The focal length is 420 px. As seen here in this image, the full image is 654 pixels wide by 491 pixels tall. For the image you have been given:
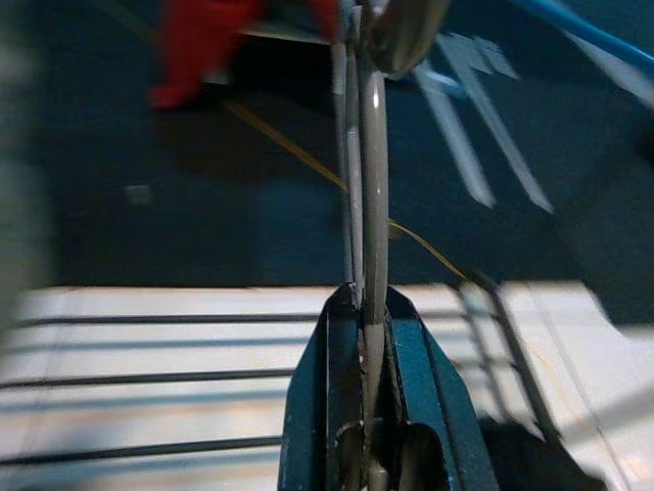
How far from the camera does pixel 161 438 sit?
72.5 cm

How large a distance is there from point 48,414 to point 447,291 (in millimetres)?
848

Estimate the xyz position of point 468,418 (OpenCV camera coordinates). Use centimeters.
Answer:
(2.4, 2.9, 6.8)

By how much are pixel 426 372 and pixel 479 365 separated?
3.067ft

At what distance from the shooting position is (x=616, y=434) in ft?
2.935

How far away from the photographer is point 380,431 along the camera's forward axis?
0.251 ft

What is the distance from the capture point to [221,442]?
0.725 m

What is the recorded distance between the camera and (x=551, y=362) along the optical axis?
0.950 m

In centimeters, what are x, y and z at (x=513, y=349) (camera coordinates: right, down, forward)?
(37.3, 21.3, 81.8)

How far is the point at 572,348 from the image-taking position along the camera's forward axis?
98.5cm

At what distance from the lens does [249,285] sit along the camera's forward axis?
91.2 centimetres

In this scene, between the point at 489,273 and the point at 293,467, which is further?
the point at 489,273

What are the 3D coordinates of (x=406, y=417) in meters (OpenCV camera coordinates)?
(0.013, 0.029, 0.068)

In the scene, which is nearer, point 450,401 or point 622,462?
point 450,401

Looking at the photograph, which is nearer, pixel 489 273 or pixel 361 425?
pixel 361 425

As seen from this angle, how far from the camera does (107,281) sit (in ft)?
2.842

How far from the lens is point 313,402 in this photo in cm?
6.9

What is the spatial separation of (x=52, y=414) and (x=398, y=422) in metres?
0.863

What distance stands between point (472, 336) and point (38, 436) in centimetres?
87.0

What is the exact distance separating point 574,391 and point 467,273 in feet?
1.138

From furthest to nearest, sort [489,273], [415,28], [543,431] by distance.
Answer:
[489,273]
[543,431]
[415,28]

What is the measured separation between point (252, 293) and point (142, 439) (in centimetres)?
33.9

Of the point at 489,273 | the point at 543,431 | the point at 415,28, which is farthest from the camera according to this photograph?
the point at 489,273
